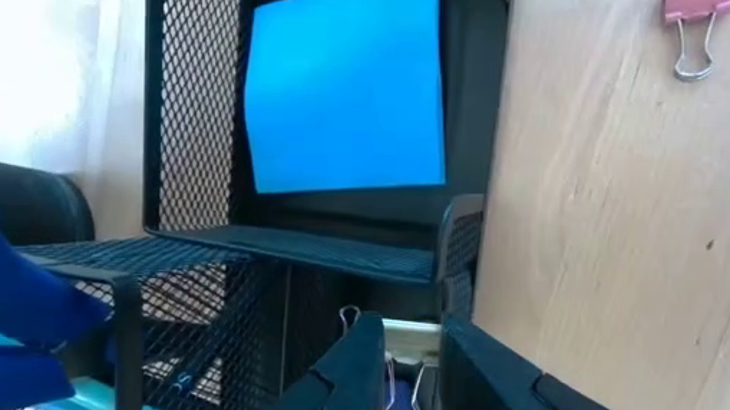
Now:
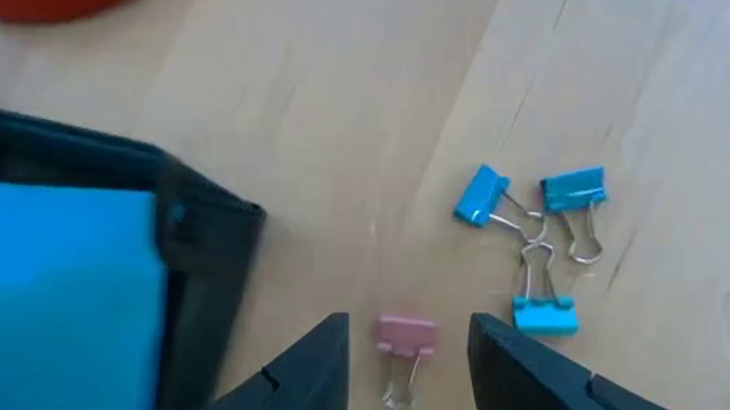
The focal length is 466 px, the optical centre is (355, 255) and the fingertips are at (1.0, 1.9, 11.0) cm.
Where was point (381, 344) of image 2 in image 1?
[669, 14]
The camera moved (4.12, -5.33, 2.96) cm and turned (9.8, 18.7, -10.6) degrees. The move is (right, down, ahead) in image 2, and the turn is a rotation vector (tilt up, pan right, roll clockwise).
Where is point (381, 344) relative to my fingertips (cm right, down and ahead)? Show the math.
Same point in image 1: (669, 14)
Lens distortion: small
Corrected for the turn = (669, 14) rotated by (-9.8, -18.7, 10.6) degrees = (495, 170)
Disparity in y = 170 − 344 = -174 px
Pixels from centre = 170 − 255 = -85 px
Depth = (focal length × move down − pixels from centre × move ahead) ÷ disparity = (466 × (-5.33) − (-85) × 2.96) ÷ (-174) = (-2483.78 − (-251.6)) ÷ (-174) = -2232.18 ÷ (-174) = 12.8 cm
Right of the camera = (x − centre x) × depth ÷ focal length = (381 − 355) × 12.8 ÷ 466 = 0.7 cm
Down from the camera = (y − centre y) × depth ÷ focal length = (344 − 255) × 12.8 ÷ 466 = 2.4 cm
Offset = (right, down, depth) − fingertips = (0.7, 2.4, 12.8) − (1.0, 1.9, 11.0) = (-0.3, 0.5, 1.8) cm
If I closed now, would that point be between the fingertips? no
